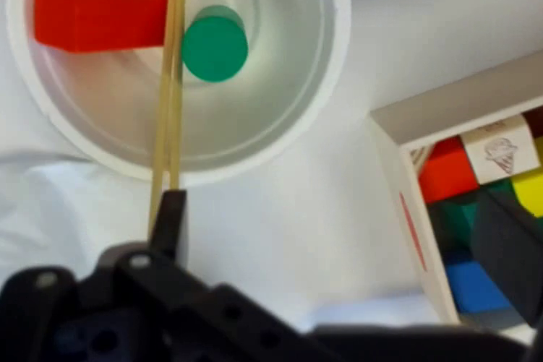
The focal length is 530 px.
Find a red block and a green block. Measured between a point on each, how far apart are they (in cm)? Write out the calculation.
Red block: at (100, 16), depth ≈ 23.6 cm
Green block: at (215, 48), depth ≈ 25.4 cm
Gap in the image plane ≈ 5.2 cm
Depth gap = 25.4 - 23.6 = 1.8 cm
Straight-line distance = sqrt(gap in the image plane^2 + depth gap^2) = sqrt(5.2^2 + 1.8^2) = 5.5 cm
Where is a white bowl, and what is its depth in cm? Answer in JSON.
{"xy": [338, 24], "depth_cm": 24.2}
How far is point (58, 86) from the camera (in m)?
0.249
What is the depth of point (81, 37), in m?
0.230
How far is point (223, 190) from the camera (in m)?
0.327
